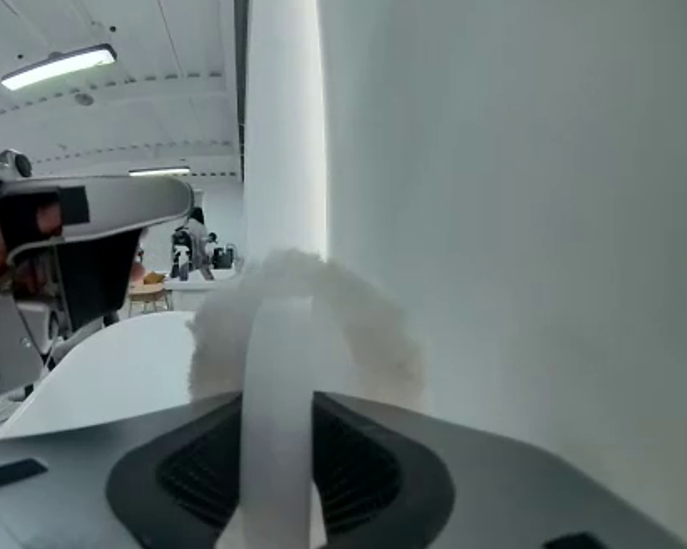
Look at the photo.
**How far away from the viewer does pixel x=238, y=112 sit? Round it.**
The camera is 247 cm from pixel x=238, y=112.

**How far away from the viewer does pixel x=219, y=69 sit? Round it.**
The camera is 184 cm from pixel x=219, y=69.

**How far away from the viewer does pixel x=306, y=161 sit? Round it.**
The camera is 53 cm from pixel x=306, y=161.

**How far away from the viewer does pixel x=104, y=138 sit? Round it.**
The camera is 239 cm from pixel x=104, y=138.

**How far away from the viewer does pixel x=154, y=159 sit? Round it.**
The camera is 327 cm from pixel x=154, y=159.

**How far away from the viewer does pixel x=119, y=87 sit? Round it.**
The camera is 158 cm from pixel x=119, y=87.

